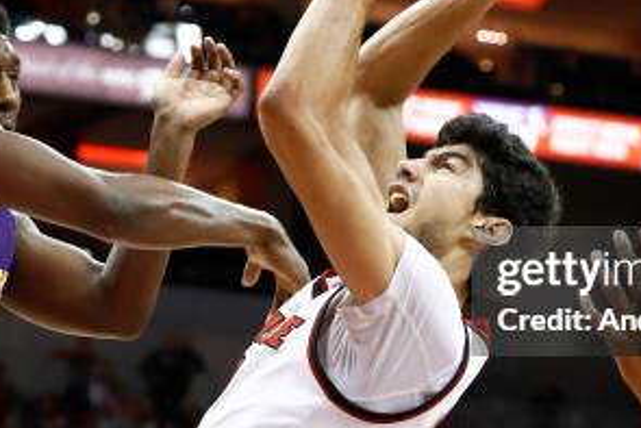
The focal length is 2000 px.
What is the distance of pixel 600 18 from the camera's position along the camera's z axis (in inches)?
1169

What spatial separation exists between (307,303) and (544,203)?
23.3 inches

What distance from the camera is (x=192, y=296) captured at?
21.4m

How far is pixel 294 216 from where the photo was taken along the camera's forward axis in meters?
23.8

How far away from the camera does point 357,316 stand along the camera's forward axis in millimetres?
4052

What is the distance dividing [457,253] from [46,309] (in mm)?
1113

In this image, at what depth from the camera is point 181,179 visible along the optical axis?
4.70m

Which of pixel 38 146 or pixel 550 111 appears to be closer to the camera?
pixel 38 146

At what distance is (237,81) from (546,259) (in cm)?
85

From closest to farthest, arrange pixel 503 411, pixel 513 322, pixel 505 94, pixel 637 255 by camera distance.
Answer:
pixel 637 255, pixel 513 322, pixel 503 411, pixel 505 94

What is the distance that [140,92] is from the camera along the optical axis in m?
21.3

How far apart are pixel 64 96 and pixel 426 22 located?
16.6 metres

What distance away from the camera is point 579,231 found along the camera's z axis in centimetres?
499

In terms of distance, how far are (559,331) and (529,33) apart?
24.4 meters

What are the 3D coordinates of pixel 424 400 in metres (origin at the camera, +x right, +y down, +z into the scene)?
(0.22, 0.39, 4.17)

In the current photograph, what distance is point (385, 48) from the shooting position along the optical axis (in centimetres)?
480

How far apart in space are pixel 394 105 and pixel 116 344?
16.5 m

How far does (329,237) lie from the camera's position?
3.89 metres

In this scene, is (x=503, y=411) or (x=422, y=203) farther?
(x=503, y=411)

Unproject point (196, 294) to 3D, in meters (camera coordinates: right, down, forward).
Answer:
(-1.32, 0.86, 21.40)

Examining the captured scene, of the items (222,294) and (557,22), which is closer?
(222,294)

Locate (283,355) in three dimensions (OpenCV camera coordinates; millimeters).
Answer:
(-79, 301, 4285)

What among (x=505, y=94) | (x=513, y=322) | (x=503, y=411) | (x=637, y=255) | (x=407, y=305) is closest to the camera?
(x=637, y=255)
